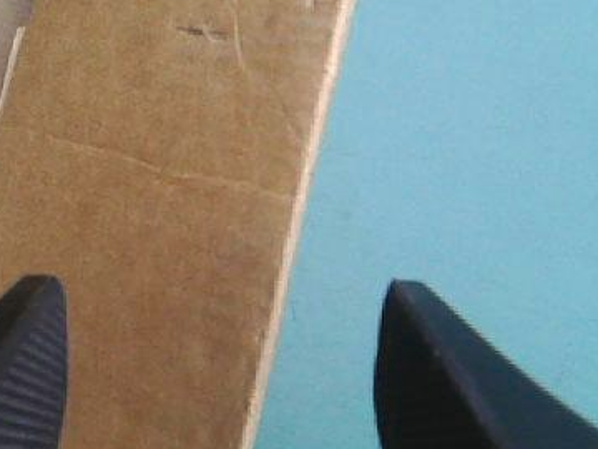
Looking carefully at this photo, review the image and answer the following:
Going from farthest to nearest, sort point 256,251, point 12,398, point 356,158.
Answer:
1. point 356,158
2. point 256,251
3. point 12,398

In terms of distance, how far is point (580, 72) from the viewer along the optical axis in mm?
301

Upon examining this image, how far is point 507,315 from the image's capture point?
303 mm

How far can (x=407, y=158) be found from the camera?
0.947 ft

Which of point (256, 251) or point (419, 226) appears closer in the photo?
point (256, 251)

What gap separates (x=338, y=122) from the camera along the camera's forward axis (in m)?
0.282

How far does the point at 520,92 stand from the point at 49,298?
0.740ft

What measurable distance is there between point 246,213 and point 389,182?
12.4 centimetres

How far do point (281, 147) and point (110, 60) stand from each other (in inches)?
2.41

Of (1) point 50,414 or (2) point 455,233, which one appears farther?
(2) point 455,233

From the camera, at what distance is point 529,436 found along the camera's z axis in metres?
0.085

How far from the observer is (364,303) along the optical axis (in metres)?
0.290

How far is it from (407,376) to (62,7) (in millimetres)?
154

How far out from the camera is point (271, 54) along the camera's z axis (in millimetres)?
173

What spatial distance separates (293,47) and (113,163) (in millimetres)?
56

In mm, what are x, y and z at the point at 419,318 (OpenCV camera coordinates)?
(15, 12, 109)

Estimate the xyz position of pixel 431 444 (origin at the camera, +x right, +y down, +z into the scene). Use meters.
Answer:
(0.015, 0.025, 0.103)

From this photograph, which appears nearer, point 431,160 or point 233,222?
point 233,222

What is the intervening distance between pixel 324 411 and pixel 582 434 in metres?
0.208

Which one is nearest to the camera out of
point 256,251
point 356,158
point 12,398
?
point 12,398

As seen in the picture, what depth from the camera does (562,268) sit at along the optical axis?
306 millimetres

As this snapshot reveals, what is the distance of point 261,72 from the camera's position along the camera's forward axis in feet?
0.571

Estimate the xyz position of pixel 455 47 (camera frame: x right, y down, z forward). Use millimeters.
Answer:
(55, -62, 289)
